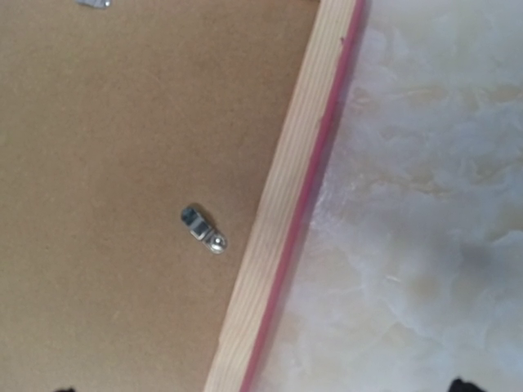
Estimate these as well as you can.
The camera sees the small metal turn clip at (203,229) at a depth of 17 cm.
